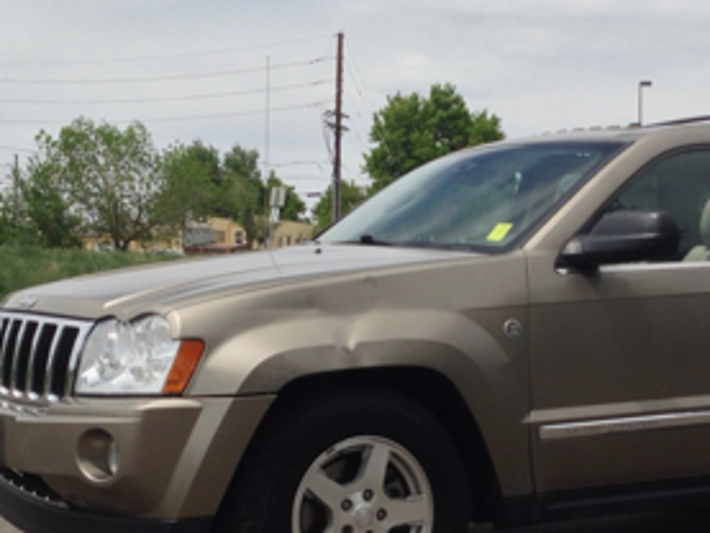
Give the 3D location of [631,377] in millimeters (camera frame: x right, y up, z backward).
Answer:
(1040, -418, -5692)

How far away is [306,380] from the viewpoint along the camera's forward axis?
516cm

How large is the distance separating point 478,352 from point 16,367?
1.63 meters

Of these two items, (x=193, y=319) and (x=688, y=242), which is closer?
(x=193, y=319)

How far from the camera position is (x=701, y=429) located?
5821mm

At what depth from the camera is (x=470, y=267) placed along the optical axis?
547cm

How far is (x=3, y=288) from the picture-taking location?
2760 centimetres

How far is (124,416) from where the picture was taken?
492 centimetres

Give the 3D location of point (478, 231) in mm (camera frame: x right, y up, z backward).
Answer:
(478, 134, -5935)

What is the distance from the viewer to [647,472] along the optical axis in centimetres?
573

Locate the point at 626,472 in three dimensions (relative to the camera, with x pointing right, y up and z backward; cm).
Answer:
(102, -78, -568)

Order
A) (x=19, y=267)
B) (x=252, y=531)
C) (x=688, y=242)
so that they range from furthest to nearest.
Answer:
(x=19, y=267) → (x=688, y=242) → (x=252, y=531)

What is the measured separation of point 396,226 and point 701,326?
1361 millimetres

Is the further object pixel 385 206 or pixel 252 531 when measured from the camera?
pixel 385 206

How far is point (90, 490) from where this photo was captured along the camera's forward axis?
197 inches

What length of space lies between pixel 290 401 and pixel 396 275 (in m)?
0.58

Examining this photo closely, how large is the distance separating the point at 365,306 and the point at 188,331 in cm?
63

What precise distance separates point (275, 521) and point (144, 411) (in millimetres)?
557

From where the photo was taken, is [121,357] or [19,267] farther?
[19,267]

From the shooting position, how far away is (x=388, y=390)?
528 cm

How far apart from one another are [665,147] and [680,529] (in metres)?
2.26

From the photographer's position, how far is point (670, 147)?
6.10 meters

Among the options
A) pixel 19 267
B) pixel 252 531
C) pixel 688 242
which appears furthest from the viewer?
pixel 19 267
